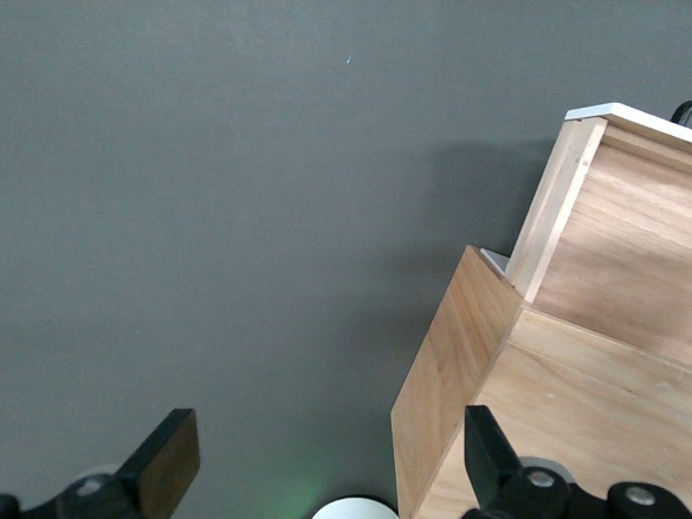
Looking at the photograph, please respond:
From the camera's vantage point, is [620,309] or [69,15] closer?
[620,309]

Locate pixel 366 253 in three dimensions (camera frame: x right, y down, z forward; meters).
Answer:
(0.025, -0.007, 0.567)

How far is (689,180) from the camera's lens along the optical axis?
40.6 cm

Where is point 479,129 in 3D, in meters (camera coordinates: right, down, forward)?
(0.153, -0.149, 0.520)

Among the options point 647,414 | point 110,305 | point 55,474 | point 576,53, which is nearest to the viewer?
point 647,414

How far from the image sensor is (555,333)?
14.07 inches

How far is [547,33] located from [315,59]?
0.25 metres

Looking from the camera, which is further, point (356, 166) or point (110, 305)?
point (110, 305)

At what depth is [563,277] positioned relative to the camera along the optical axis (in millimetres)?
438

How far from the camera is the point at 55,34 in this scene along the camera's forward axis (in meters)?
0.51

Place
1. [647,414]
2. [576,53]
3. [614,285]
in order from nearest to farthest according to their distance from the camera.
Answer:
1. [647,414]
2. [614,285]
3. [576,53]

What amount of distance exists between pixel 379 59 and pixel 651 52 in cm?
29.9

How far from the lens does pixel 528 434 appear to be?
38.3 cm

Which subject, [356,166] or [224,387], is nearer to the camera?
[356,166]

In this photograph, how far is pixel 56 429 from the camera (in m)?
0.66

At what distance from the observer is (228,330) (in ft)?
1.98

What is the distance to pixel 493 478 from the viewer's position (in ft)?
0.38

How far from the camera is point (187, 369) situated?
623 mm

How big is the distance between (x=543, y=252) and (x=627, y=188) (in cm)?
11.8

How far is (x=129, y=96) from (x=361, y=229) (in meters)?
0.30

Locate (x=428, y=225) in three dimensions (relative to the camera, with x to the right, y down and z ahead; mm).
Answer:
(101, -42, 554)

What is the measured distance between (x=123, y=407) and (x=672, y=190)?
0.71 m

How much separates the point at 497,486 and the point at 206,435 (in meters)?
0.62
